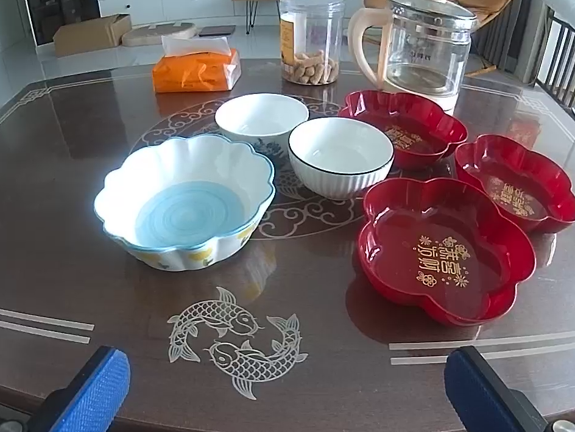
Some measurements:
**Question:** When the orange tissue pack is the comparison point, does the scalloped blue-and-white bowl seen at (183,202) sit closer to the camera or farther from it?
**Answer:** closer

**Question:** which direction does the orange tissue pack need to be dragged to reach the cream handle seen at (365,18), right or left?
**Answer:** right

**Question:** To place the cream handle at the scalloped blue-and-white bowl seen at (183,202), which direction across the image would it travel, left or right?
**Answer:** left

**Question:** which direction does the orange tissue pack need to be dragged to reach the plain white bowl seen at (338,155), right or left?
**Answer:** right

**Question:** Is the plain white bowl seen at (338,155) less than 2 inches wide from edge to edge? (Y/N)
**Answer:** N

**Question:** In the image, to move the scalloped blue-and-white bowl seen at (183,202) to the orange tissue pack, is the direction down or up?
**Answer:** up

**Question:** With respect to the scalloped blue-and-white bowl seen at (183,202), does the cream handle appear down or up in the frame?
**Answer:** up

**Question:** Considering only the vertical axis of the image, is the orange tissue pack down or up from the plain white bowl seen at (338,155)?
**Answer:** up

